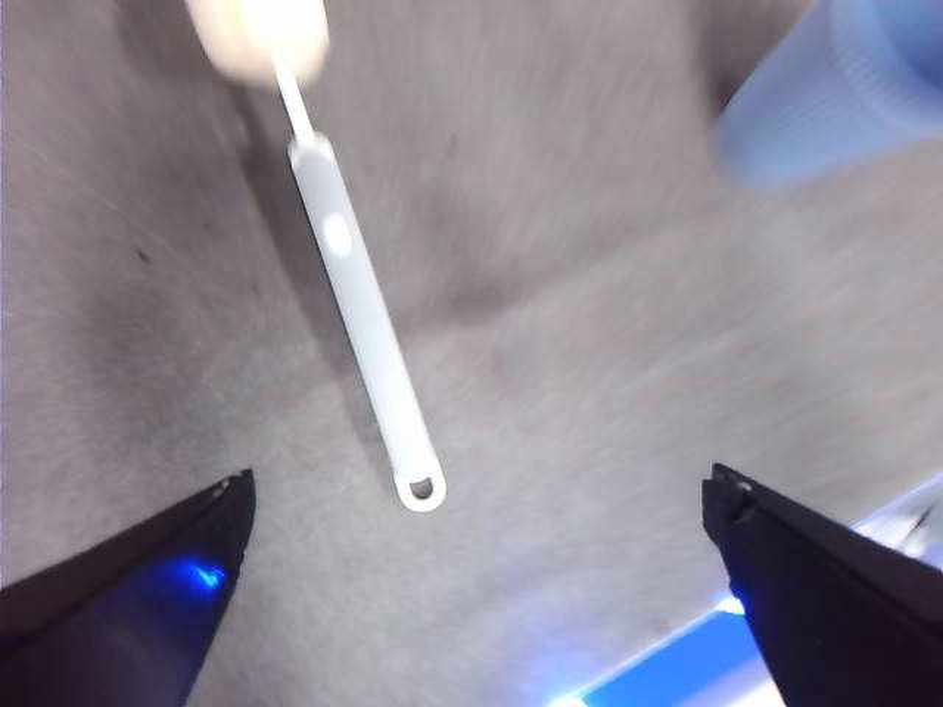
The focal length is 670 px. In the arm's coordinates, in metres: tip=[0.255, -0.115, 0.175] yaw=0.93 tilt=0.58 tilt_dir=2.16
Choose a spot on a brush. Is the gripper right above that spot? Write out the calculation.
Brush: pixel (363, 318)
Spot straight below the gripper: (402, 486)
Gap right in the image ≈ -0.019 m
Gap up in the image ≈ 0.071 m
Image right, in the arm's axes = (cos(yaw), sin(yaw)) = (cos(0.93), sin(0.93)) = (0.598, 0.802)
Image up, in the arm's axes = (-sin(yaw), cos(yaw)) = (-0.802, 0.598)
Move = gap right × image right + gap up × image up = -0.019 × (0.598, 0.802) + 0.071 × (-0.802, 0.598) = (-0.068, 0.027) m
Goal = tip + move = (0.255, -0.115) + (-0.068, 0.027) = (0.187, -0.088) m
Length of the move = √((-0.068)² + 0.027²) = 0.073 m
Lined up (within 0.02 m)? 0.073 ≥ 0.02, so no
